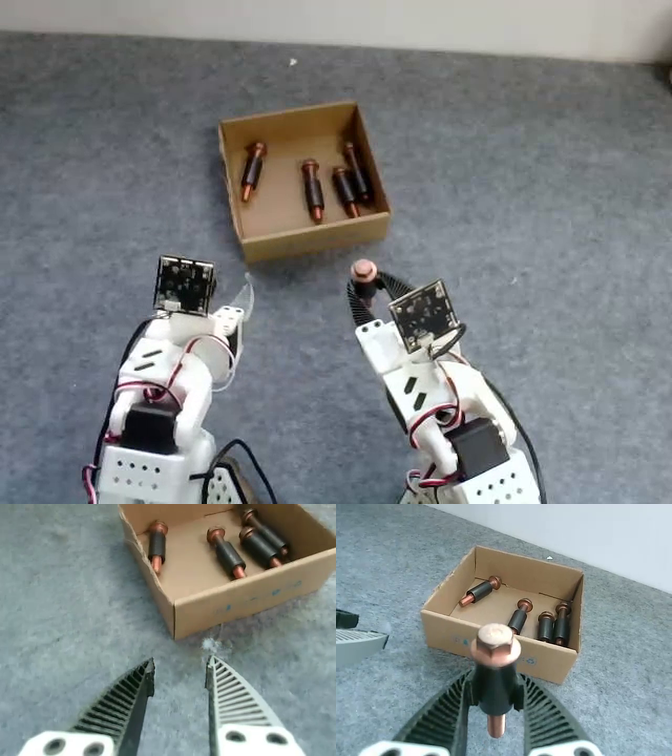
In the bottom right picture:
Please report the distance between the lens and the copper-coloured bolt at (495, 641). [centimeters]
approximately 8.6 centimeters

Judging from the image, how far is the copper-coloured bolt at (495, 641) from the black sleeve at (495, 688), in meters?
approximately 0.025 meters

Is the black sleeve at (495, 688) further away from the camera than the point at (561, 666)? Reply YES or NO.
NO

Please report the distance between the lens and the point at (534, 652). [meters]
approximately 0.221 meters

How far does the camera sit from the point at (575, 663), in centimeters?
approximately 26.9 centimeters

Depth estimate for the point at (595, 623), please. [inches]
approximately 12.7 inches

